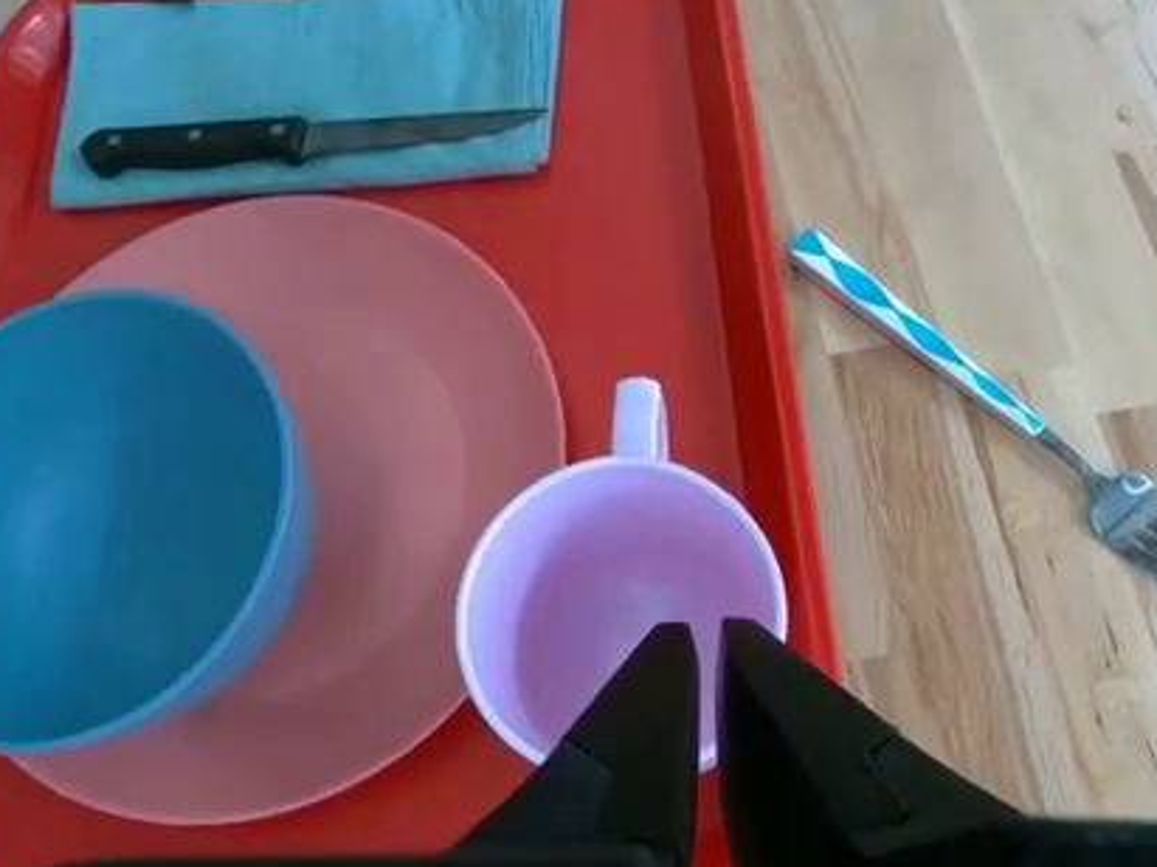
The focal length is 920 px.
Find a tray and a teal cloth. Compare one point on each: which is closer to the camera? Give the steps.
Tray: at (629, 246), depth ≈ 38.0 cm
Teal cloth: at (333, 52), depth ≈ 42.5 cm
Depths: 38.0 < 42.5
Closer to the camera: tray
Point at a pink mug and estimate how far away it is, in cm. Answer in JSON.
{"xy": [623, 553], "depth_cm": 29.5}
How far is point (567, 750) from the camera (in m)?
0.07
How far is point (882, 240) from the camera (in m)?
0.37
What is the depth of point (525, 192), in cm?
39.5
